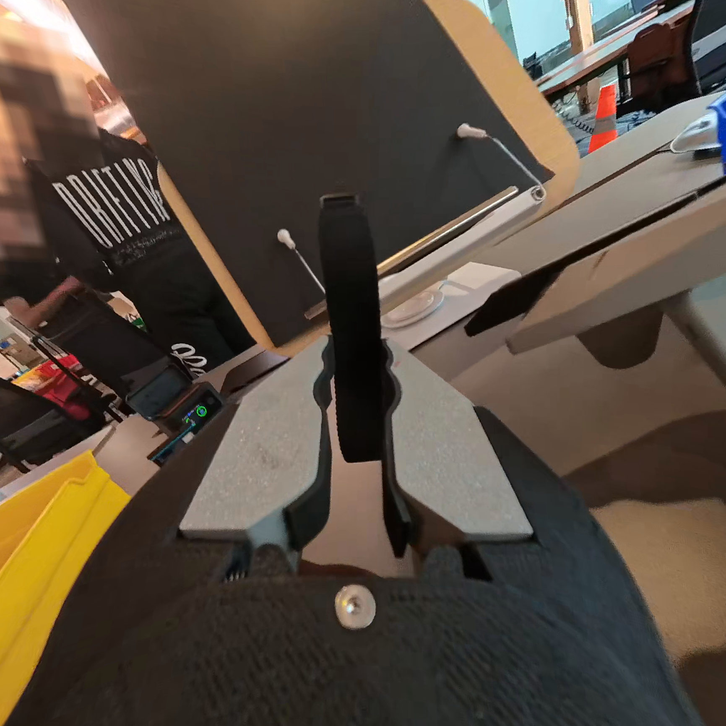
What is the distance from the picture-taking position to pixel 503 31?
513.1 cm

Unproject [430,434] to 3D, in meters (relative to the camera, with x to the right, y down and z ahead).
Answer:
(0.017, 0.018, 0.085)

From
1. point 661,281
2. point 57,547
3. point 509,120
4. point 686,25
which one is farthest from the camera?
point 686,25

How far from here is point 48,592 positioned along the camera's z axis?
7.06 inches

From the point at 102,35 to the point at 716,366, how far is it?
51.8 cm

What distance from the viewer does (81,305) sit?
1.401 meters

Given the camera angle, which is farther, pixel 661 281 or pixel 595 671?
pixel 661 281

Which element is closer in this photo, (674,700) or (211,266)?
(674,700)

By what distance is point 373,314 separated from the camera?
13.3cm

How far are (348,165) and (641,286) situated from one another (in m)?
0.281

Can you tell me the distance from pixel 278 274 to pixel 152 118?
18.6 cm

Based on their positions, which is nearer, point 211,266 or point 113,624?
point 113,624

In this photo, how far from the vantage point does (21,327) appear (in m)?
1.822

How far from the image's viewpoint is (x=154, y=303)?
51.70 inches

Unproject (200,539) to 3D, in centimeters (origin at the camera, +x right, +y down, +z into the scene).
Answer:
(-3.0, 3.3, 6.1)

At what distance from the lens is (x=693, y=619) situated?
119mm

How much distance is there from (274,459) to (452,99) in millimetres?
368

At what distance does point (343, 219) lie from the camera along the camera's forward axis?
13.4cm

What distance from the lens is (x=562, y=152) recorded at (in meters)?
0.314

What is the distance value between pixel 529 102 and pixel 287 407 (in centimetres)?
38.0

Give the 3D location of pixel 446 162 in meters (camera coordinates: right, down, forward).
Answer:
(0.073, -0.178, 0.307)

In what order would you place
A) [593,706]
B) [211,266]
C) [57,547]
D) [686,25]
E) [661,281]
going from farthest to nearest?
[686,25] > [211,266] > [57,547] > [661,281] > [593,706]
